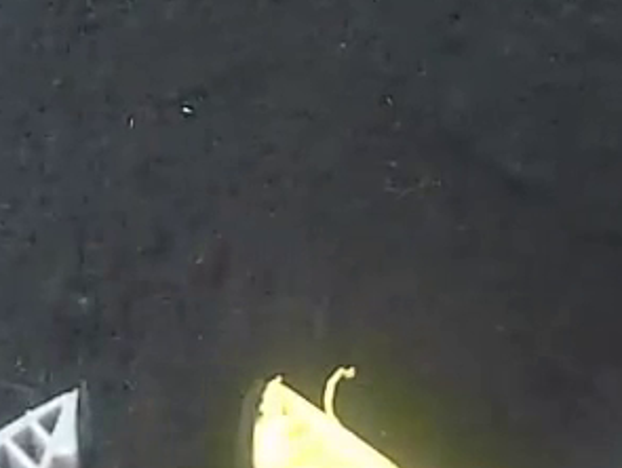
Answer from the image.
Compared with the surface at 66,230, is the surface at 618,66 farther from the camera?
A: Yes B: No
-> A
How far away from the viewer does the surface at 60,79 sit?
A: 19.8 cm B: 34.8 cm
-> A
As seen in the photo, which lies farther from the camera: the surface at 239,20 or the surface at 317,351?
A: the surface at 239,20 B: the surface at 317,351
-> A
How far does the camera sit from the surface at 608,197?
A: 30.4 cm B: 45.6 cm C: 20.3 cm D: 68.4 cm
-> C
The surface at 167,47 is how far from the camera?
A: 20.5 cm B: 10.0 cm
-> A
